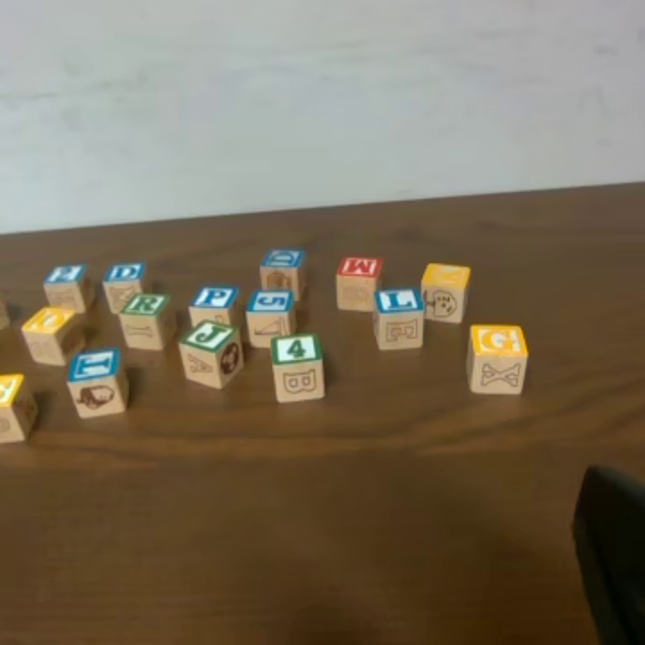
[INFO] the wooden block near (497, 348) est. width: 33 millimetres
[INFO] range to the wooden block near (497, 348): 341 millimetres
